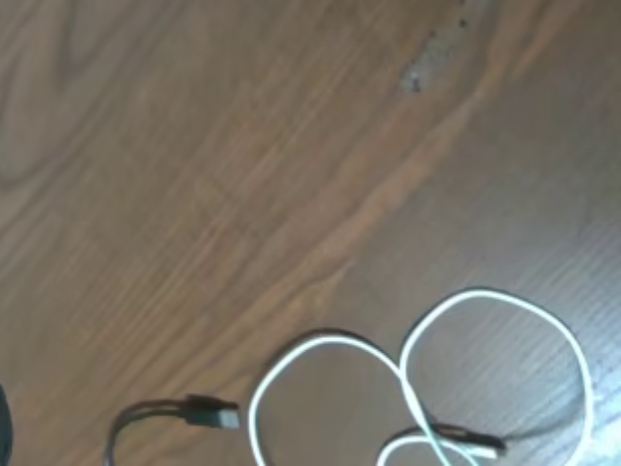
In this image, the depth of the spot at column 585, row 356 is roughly 36.6cm.
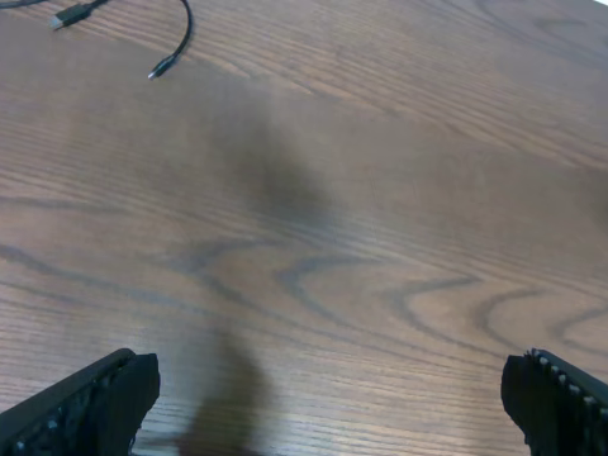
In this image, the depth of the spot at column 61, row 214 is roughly 37.2cm.
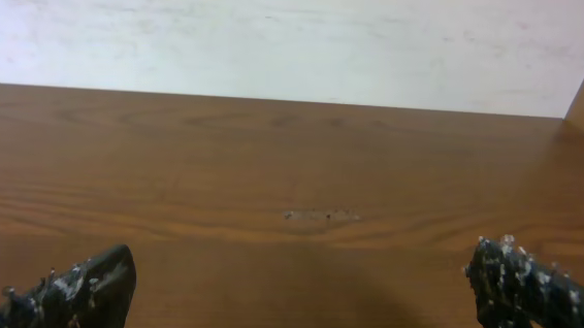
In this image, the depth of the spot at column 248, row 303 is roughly 27.0cm.
